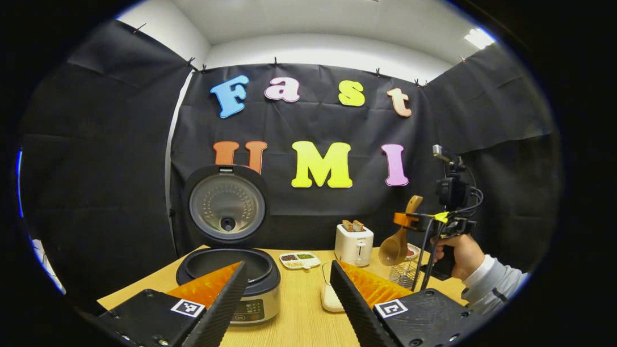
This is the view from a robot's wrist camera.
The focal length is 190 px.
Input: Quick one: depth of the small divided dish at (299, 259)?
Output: 65.1 centimetres
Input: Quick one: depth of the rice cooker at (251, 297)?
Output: 22.0 centimetres
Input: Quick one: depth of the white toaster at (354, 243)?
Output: 58.2 centimetres
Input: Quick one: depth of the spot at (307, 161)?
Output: 96.3 centimetres
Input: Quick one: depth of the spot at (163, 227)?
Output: 73.8 centimetres
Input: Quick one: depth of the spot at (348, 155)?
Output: 99.5 centimetres
